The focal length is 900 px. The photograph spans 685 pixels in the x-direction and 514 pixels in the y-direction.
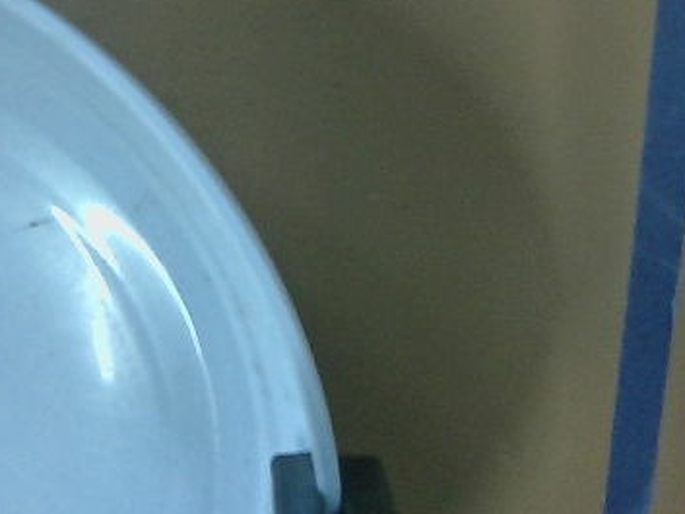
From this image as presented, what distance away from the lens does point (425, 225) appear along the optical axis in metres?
0.197

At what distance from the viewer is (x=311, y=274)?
0.202m

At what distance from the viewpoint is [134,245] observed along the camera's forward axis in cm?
18.2

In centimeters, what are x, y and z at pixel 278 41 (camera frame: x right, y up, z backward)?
(-1.3, 4.6, -18.8)

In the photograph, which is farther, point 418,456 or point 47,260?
point 418,456

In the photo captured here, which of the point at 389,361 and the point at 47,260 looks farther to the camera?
the point at 389,361

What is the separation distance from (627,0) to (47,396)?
0.145 m

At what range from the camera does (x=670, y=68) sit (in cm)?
18.4

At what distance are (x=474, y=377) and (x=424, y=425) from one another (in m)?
0.016

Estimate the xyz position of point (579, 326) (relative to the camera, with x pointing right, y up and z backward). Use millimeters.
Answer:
(50, -15, -200)

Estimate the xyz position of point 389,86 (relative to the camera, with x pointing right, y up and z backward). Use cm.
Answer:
(1.0, 3.6, -18.9)

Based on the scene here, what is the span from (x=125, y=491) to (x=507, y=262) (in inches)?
3.75

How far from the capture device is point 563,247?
196 mm

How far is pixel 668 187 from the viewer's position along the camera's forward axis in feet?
0.626

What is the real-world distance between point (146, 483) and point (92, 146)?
0.239 ft

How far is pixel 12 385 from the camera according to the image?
19.1 cm

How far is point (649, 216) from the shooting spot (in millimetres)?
193

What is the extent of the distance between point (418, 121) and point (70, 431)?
0.326 ft

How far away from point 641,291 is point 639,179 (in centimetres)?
2.4

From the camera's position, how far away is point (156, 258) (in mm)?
182
